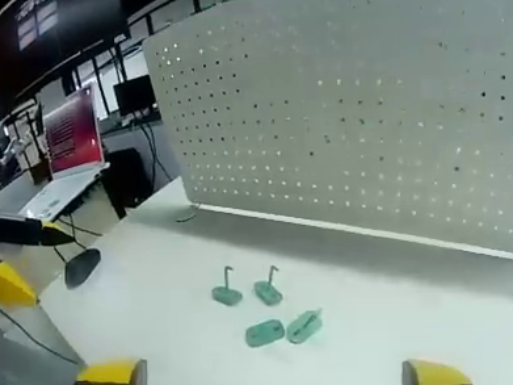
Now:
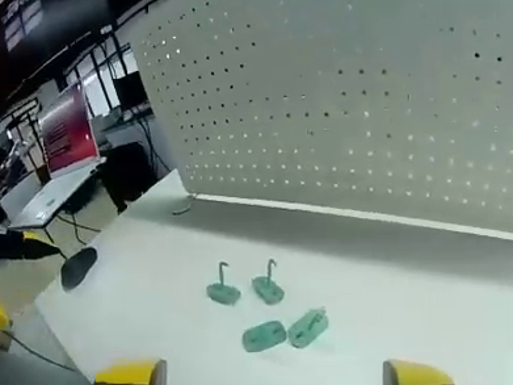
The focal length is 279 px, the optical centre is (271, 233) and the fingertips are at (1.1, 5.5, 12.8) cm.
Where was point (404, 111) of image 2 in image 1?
[396, 137]
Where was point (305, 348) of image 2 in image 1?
[301, 344]
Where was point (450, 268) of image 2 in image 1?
[433, 278]
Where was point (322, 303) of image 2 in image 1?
[318, 305]
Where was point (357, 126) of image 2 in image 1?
[353, 150]
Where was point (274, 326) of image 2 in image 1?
[274, 324]
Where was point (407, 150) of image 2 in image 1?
[397, 172]
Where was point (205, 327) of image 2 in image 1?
[209, 325]
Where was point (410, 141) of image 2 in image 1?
[399, 164]
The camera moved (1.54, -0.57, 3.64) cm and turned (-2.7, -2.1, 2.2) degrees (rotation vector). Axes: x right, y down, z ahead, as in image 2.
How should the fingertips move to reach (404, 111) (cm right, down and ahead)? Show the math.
Match in image 1: (396, 137)
Lens distortion: too large to triangulate
Depth ≈ 26.1 cm
Right of the camera ≈ 14.8 cm
Down from the camera ≈ -13.6 cm
Offset = (right, down, depth) - fingertips = (14.8, -13.6, 26.1) - (1.1, 5.5, 12.8) = (13.7, -19.1, 13.3) cm
Between the fingers? no
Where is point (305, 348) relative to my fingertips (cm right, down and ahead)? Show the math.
Match in image 1: (301, 344)
Lens distortion: small
With the camera's turn undone = (301, 344) rotated by (2.7, 2.1, -2.2) degrees = (315, 328)
Disparity in y = 328 - 348 = -20 px
Pixels from centre = 328 - 233 = 95 px
Depth = (focal length × move down - pixels from centre × move ahead) / disparity = (279 × (-0.57) - 95 × 3.64) / (-20) = (-159.03 - 345.8) / (-20) = -504.83 / (-20) = 25.2 cm
Right of the camera ≈ 3.3 cm
Down from the camera ≈ 11.2 cm
Offset = (right, down, depth) - fingertips = (3.3, 11.2, 25.2) - (1.1, 5.5, 12.8) = (2.2, 5.7, 12.4) cm
Between the fingers? no
